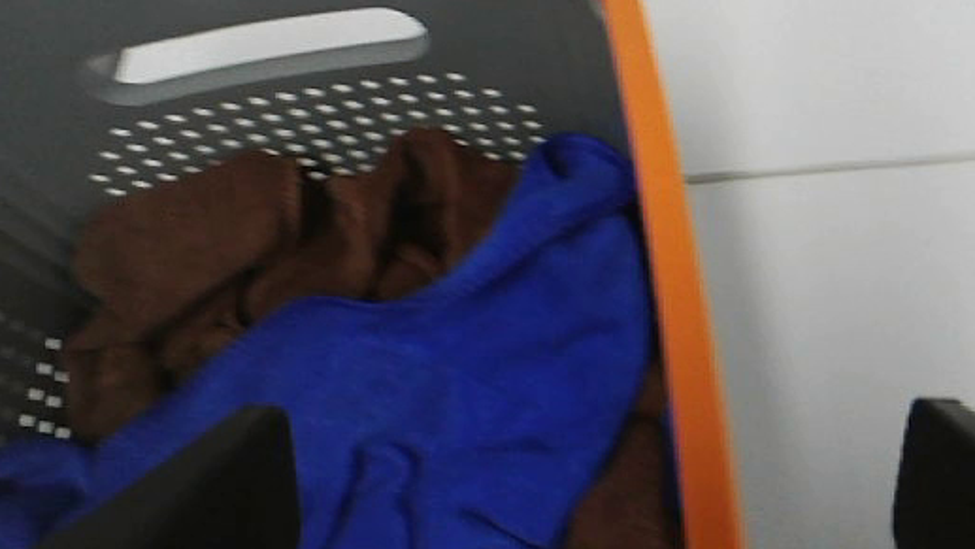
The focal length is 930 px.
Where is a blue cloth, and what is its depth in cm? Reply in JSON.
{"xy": [457, 408], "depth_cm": 33.8}
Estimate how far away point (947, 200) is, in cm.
39.8
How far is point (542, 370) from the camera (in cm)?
32.0
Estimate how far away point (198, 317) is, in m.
0.355
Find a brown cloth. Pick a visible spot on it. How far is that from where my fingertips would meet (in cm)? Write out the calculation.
Where the fingertips would meet: pixel (593, 469), depth: about 12.1 cm
Brown cloth: pixel (202, 255), depth: about 34.6 cm
Forward = object depth - fingertip depth = 34.6 - 12.1 = 22.5 cm
Right of the fingertips: about -14.5 cm
Down from the fingertips: about -2.0 cm
Distance = sqrt(forward^2 + right^2 + down^2) = sqrt(22.5^2 + (-14.5)^2 + (-2.0)^2) = 26.8 cm
